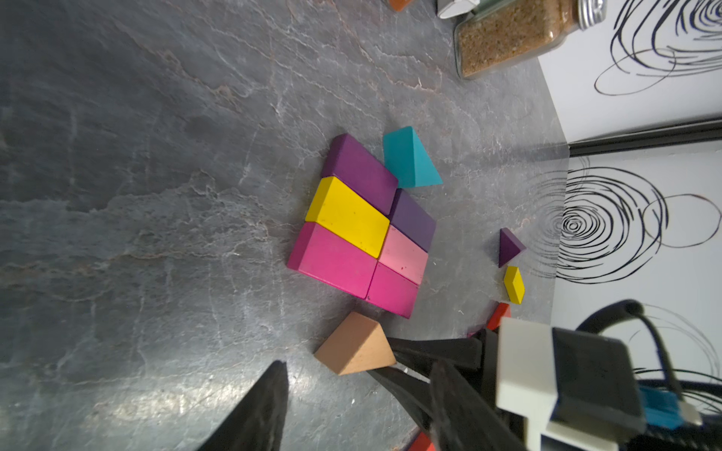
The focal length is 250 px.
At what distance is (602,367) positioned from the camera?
3.94 inches

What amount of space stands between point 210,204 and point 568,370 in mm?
172

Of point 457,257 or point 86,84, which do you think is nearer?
point 86,84

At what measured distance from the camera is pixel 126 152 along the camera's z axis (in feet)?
0.34

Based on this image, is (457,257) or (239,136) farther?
(457,257)

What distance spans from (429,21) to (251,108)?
8.03 inches

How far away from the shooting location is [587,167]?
735 millimetres

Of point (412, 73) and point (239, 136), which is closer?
point (239, 136)

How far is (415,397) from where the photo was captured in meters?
0.17

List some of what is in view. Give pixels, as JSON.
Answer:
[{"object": "red block", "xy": [499, 316]}]

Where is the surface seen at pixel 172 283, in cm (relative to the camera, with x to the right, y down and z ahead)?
(-8.6, 2.4, 11.7)

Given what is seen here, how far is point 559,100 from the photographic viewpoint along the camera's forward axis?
61.8 centimetres

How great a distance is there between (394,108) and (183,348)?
0.21 meters

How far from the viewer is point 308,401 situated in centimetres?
17.0

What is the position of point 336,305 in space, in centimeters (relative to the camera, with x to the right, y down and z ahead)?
(-1.6, 5.2, 18.2)

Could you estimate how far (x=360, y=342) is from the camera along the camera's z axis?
162 millimetres

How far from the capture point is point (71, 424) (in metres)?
0.10

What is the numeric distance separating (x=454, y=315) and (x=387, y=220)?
0.18m
